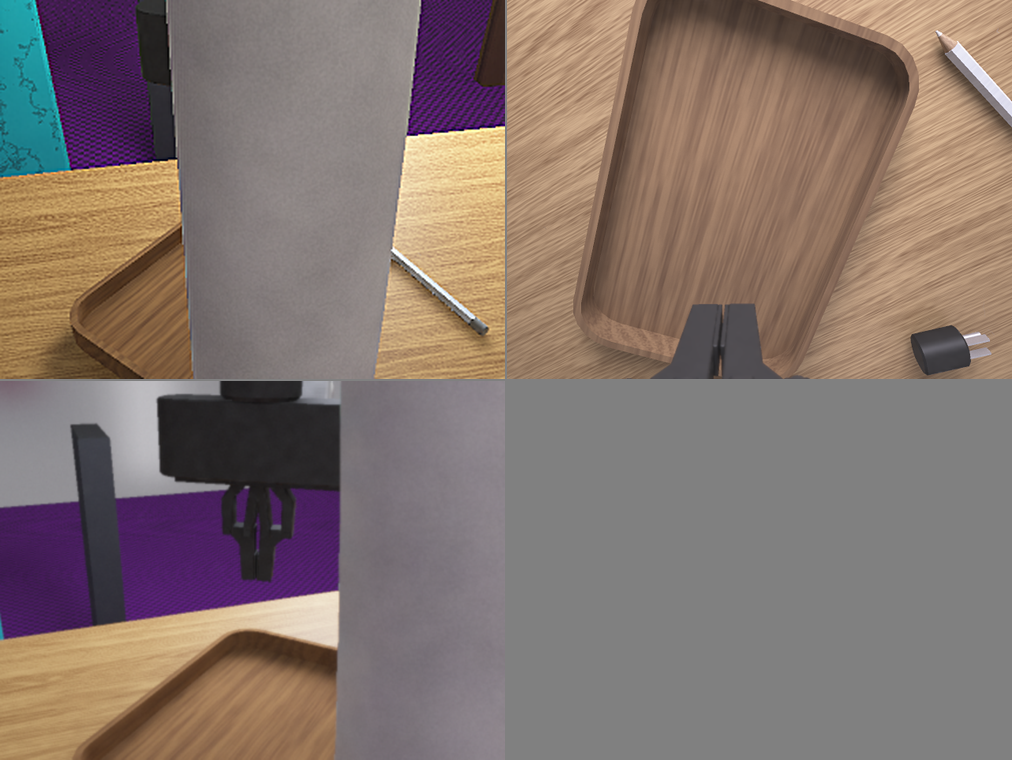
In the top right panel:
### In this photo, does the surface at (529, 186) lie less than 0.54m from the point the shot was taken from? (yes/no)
yes

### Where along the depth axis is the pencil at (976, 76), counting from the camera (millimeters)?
231mm

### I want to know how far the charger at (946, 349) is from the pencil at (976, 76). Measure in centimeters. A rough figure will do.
20cm

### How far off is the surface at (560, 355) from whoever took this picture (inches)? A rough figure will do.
12in

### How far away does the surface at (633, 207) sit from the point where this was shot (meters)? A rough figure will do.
0.26m

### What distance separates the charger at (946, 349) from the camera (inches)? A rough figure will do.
11in

